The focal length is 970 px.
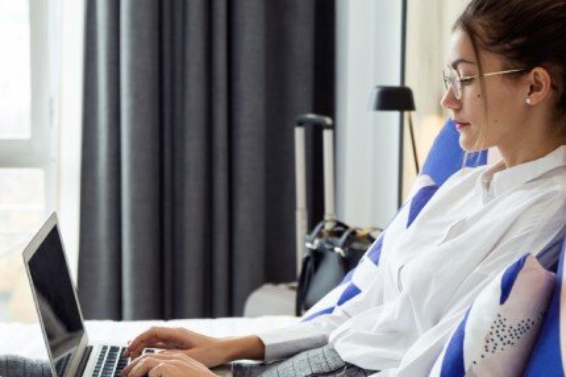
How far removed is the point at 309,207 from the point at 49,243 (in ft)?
6.45

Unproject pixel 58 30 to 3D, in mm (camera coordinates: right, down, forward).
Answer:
(-758, -532, 3263)

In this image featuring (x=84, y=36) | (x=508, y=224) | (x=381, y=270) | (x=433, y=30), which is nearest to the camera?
(x=508, y=224)

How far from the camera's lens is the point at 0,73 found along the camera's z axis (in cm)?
333

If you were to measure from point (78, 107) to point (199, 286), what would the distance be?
29.0 inches

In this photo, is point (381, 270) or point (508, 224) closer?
point (508, 224)

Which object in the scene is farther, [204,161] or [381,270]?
[204,161]

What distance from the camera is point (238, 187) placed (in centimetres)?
333

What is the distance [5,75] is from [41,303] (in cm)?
207

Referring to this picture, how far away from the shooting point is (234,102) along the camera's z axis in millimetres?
3307

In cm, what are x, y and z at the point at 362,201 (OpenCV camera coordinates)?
(28, 4, 338)

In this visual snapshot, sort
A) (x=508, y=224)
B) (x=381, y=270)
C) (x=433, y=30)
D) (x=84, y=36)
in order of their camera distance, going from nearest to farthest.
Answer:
(x=508, y=224) → (x=381, y=270) → (x=433, y=30) → (x=84, y=36)

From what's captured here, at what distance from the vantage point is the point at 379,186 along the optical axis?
327 centimetres

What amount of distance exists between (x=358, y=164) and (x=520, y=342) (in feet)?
7.38

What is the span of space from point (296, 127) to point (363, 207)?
0.48 metres

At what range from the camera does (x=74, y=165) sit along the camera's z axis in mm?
3295

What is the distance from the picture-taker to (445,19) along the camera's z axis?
247 cm

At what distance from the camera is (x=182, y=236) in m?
3.29

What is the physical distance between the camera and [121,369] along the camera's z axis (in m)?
1.58

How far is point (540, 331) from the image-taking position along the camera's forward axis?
45.3 inches

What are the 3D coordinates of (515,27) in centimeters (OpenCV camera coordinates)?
(33, -23, 141)

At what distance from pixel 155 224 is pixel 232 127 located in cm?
43

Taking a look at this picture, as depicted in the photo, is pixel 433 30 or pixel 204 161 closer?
pixel 433 30
